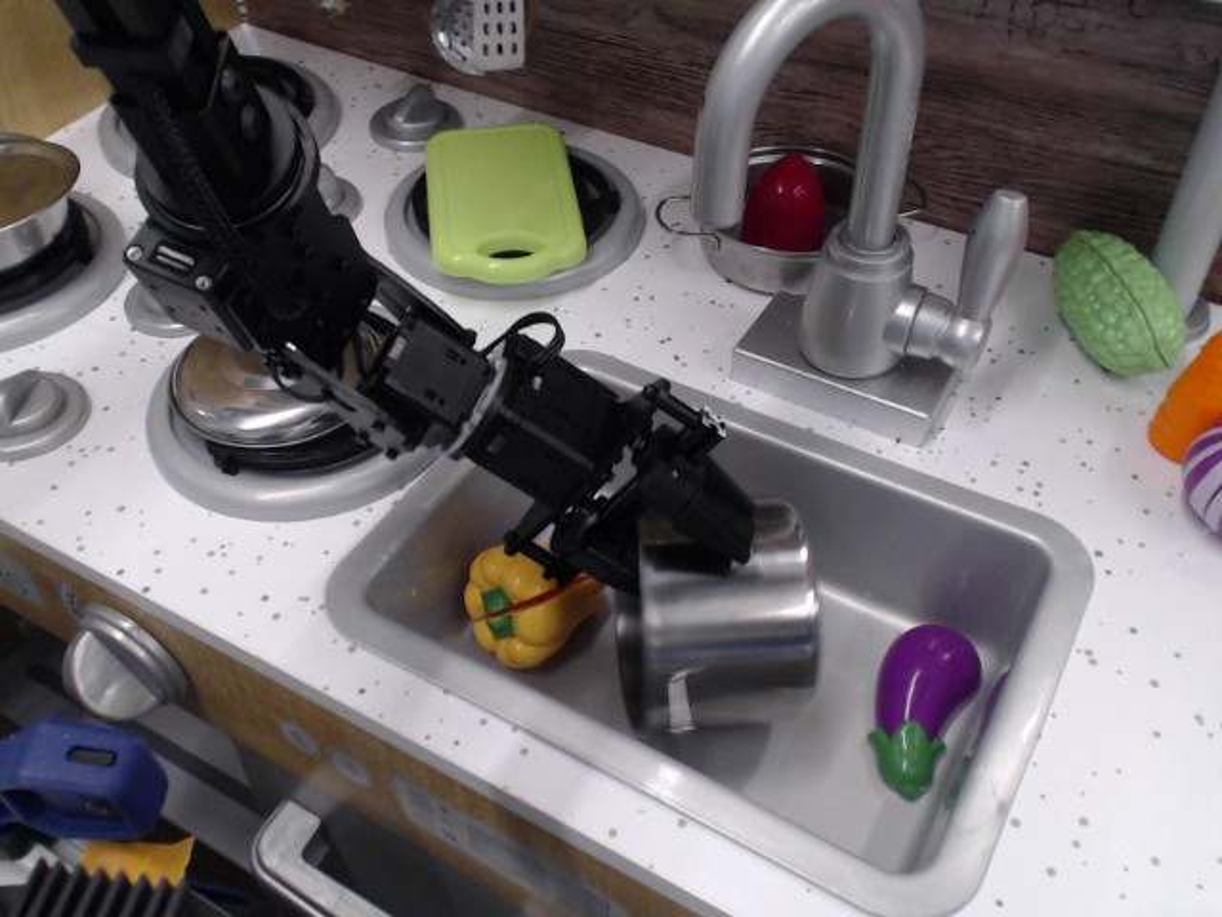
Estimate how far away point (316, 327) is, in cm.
35.7
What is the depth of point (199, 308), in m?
0.323
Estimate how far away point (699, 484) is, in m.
0.404
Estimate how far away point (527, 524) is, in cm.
43.5
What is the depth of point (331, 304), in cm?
36.0
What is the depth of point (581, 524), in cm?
43.4
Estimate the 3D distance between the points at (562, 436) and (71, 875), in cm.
20.2
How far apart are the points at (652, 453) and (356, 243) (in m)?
0.120
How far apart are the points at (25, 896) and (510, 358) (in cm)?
22.3
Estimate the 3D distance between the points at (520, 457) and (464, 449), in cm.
2.1
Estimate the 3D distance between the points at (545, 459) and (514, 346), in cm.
4.4
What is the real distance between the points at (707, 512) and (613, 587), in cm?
5.4
